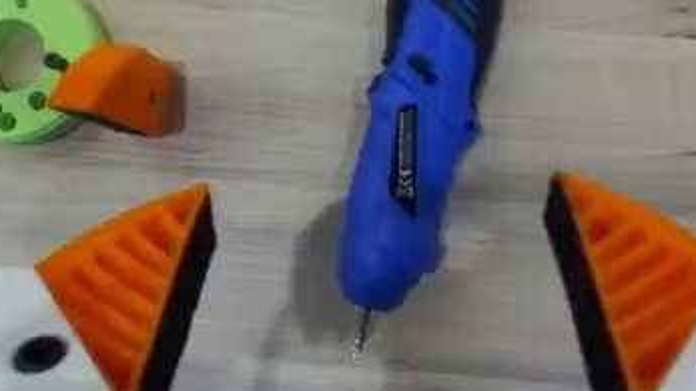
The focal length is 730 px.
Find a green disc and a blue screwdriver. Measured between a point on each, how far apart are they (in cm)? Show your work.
Green disc: pixel (19, 9), depth ≈ 37.9 cm
Blue screwdriver: pixel (446, 15), depth ≈ 34.9 cm
Offset in the image plane ≈ 21.8 cm
Depth offset = 37.9 − 34.9 = 3.0 cm
Straight-line distance = √(offset in the image plane² + depth offset²) = √(21.8² + 3.0²) = 22.0 cm
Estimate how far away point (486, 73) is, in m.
0.384
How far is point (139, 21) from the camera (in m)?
0.396
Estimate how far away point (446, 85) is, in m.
0.344
